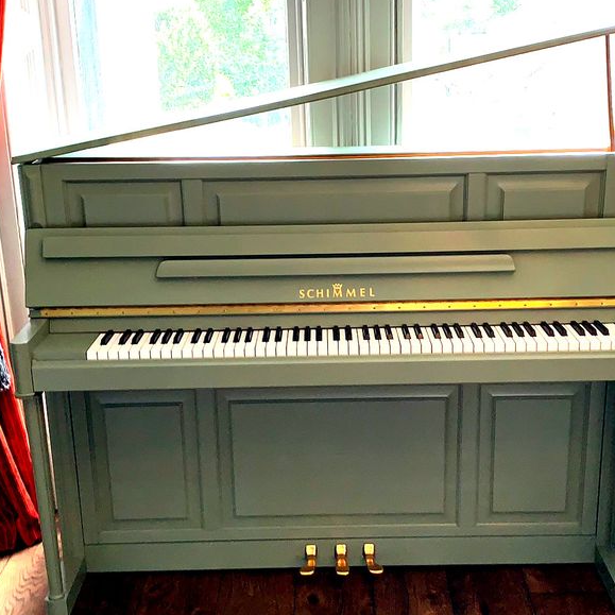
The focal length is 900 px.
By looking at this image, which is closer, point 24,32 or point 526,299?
point 526,299

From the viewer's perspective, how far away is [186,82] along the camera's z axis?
3099mm

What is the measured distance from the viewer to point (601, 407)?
252 centimetres

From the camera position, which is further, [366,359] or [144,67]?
[144,67]

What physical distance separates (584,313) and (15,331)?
1822 mm

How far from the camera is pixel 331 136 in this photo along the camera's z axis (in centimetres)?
301

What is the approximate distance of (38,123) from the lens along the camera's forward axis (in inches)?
119

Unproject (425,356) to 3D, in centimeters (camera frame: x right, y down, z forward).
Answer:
(29, 12, 223)

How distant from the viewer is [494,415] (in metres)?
2.54

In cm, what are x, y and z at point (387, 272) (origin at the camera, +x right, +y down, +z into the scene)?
(21, -9, 235)

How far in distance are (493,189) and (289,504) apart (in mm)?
1071

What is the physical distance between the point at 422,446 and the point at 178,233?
91cm

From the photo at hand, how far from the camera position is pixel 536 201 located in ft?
7.87

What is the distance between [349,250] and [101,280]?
2.15ft

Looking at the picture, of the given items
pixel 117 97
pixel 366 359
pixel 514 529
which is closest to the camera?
pixel 366 359

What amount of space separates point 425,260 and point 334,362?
381 mm

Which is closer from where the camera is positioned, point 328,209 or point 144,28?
point 328,209

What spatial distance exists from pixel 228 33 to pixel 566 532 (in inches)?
76.0

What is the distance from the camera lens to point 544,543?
2665 millimetres

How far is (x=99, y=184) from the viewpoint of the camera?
7.95ft

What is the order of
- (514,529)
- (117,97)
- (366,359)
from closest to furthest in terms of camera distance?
(366,359) < (514,529) < (117,97)

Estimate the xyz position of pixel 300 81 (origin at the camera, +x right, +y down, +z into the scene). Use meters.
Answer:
(-0.02, -0.76, 3.04)

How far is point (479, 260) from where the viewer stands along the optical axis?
2.35 m
